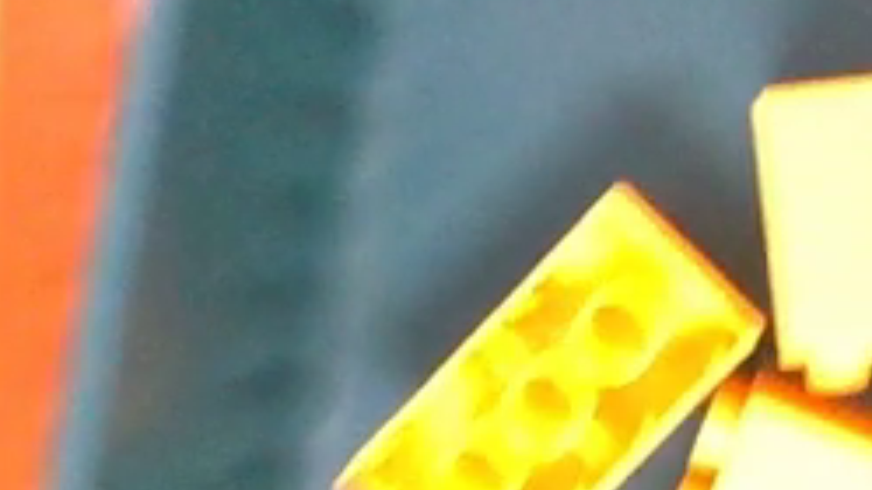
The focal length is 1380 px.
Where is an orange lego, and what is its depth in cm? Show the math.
Position in the image: (621, 330)
Edge pixels: (475, 338), (622, 482)
Size in pixels = √((622 − 475)² + (482 − 338)²) = 206 px
True size ≈ 3.2 cm
Distance from the camera = focal length × true size ÷ size in pixels = 1380 × 3.2 ÷ 206 = 21.4 cm
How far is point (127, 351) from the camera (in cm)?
18.9
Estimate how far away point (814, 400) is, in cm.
20.7
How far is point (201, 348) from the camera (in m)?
0.210
